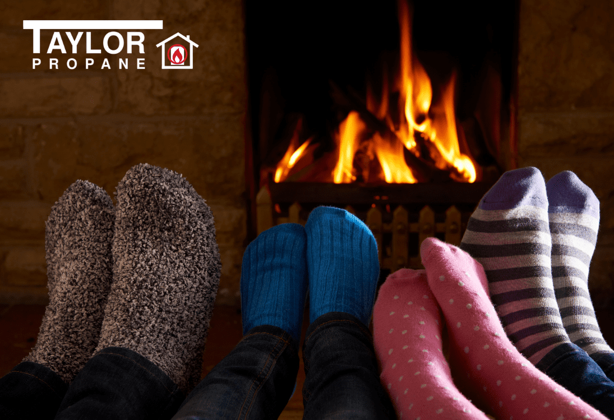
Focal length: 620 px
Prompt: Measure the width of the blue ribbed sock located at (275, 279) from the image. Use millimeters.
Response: about 83 mm

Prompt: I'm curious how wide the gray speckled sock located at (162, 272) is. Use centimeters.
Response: about 11.7 cm

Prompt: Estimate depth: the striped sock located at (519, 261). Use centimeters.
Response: about 68.3 cm

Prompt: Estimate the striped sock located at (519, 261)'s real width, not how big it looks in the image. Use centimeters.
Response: about 7.3 cm

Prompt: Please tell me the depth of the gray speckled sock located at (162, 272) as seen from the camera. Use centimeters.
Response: about 67.7 cm

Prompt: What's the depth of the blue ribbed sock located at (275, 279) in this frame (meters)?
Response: about 0.764 m

